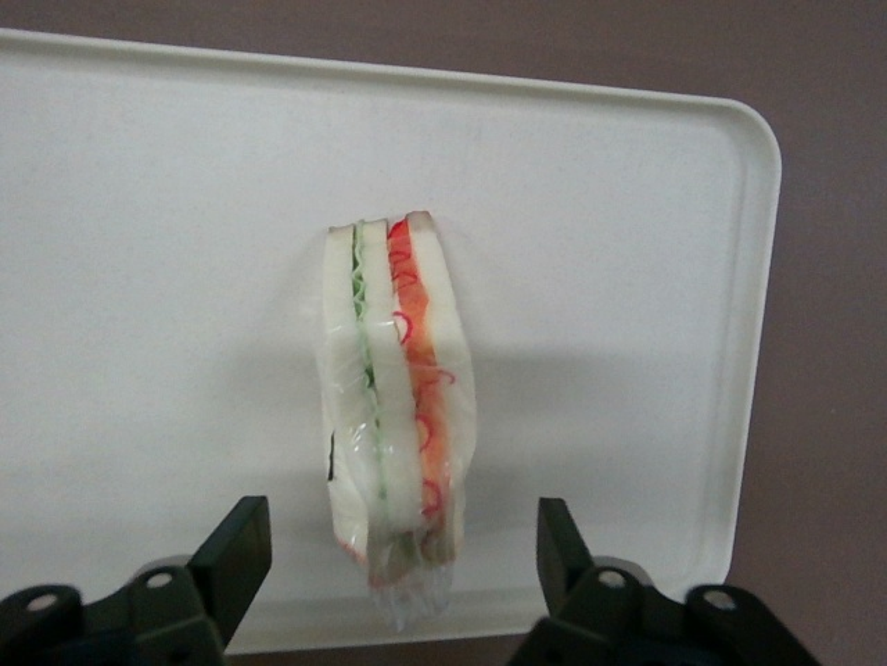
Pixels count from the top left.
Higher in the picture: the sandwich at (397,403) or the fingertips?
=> In the picture, the sandwich at (397,403) appears higher than the fingertips.
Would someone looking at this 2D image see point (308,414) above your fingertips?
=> Yes.
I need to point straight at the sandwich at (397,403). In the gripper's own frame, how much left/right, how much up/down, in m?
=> Move 0.004 m to the left and 0.030 m up.
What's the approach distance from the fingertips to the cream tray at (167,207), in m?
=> Still 0.079 m.
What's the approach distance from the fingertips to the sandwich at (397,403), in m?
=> Still 0.017 m.
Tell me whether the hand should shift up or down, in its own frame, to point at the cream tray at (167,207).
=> It's up.
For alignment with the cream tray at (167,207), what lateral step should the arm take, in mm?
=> Probably 106 mm to the left.
